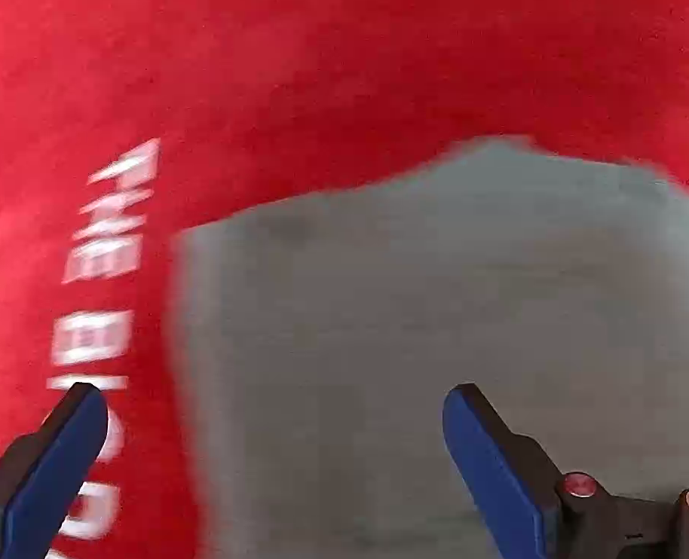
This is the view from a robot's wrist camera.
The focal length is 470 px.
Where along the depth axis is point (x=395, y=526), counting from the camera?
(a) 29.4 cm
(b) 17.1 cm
b
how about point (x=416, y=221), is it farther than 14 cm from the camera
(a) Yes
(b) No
a
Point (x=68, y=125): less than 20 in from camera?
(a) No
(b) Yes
b
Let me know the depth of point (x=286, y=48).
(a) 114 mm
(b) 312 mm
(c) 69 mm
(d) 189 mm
d
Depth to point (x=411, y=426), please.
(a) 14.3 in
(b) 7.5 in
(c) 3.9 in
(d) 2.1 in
b
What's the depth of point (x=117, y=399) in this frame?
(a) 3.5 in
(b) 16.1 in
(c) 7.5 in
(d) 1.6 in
c
